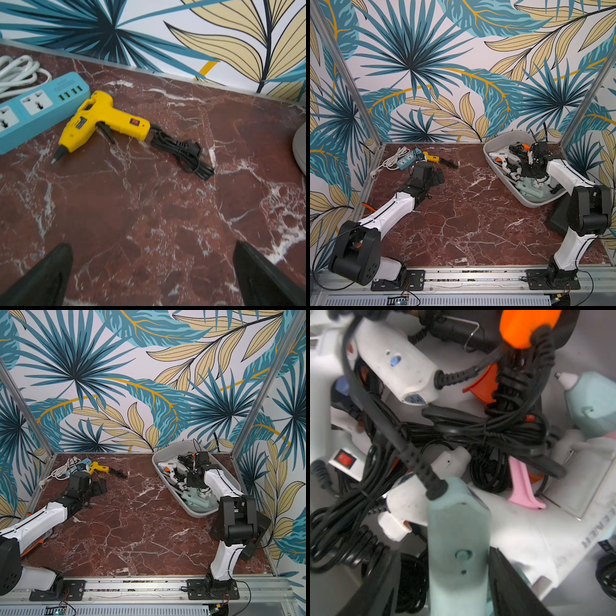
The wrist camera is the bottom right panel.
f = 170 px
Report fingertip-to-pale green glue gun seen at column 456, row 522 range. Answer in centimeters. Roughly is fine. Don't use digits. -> three centimetres
